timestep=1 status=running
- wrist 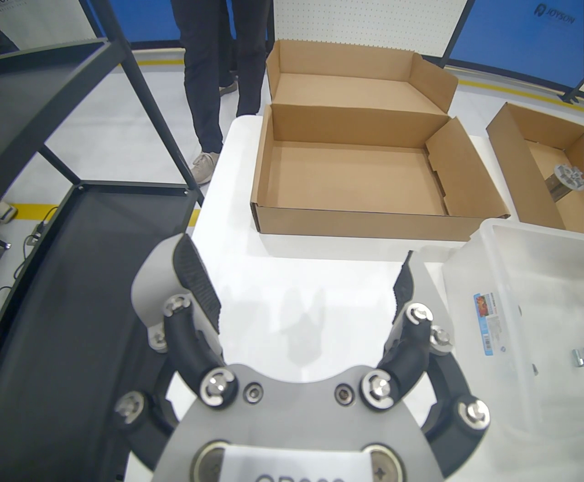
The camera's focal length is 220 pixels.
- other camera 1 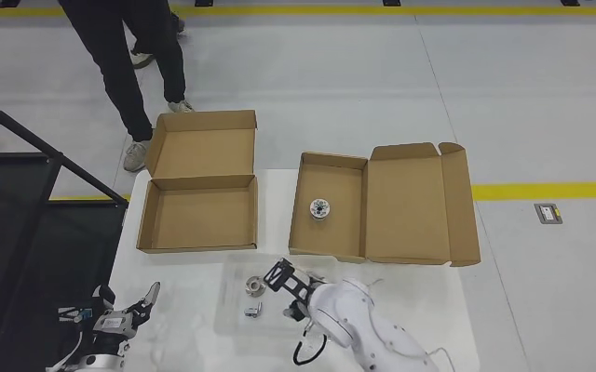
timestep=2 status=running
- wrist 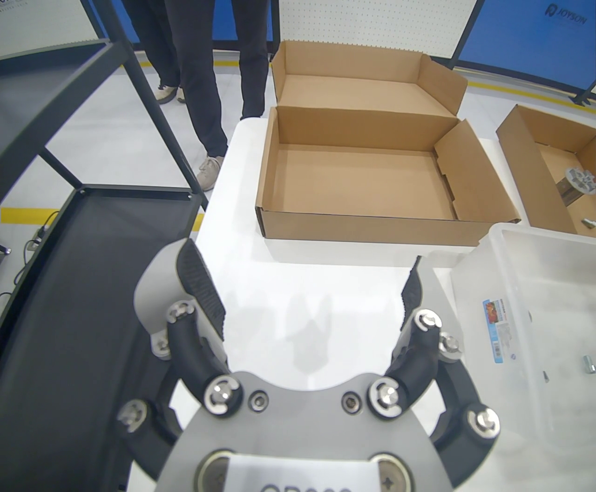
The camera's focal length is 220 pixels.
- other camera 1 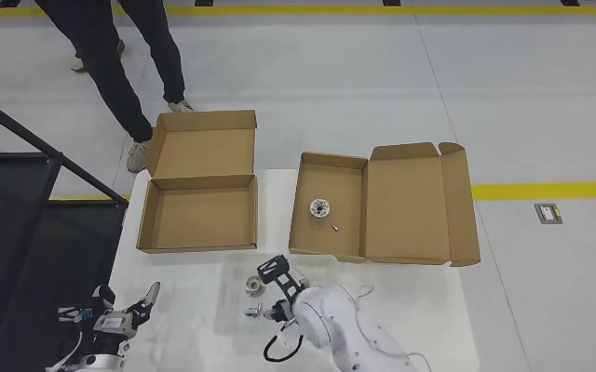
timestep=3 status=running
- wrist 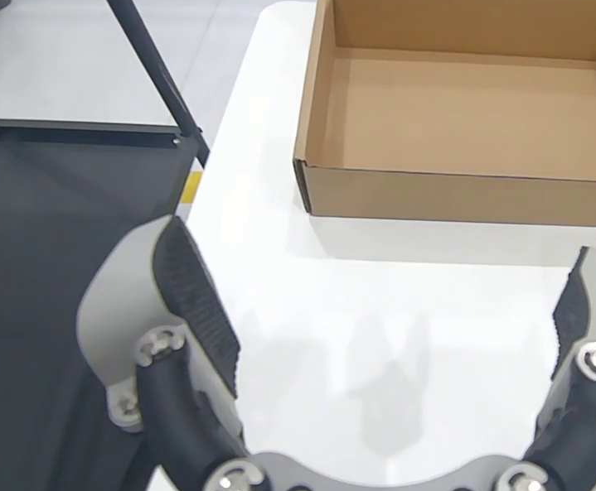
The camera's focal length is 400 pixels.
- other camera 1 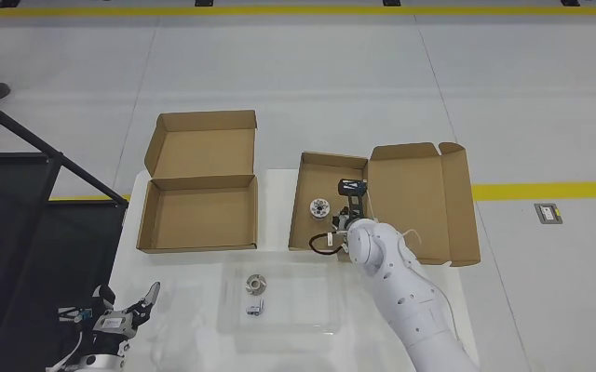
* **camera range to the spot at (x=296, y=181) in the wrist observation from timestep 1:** 35.3 cm
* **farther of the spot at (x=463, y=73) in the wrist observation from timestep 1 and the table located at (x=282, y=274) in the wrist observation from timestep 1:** the spot at (x=463, y=73) in the wrist observation from timestep 1
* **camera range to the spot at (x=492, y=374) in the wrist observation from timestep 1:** 18.1 cm
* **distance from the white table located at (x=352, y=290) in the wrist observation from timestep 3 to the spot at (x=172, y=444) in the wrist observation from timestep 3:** 21.1 cm
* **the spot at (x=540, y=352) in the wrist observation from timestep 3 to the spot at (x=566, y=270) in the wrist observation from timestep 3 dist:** 6.8 cm
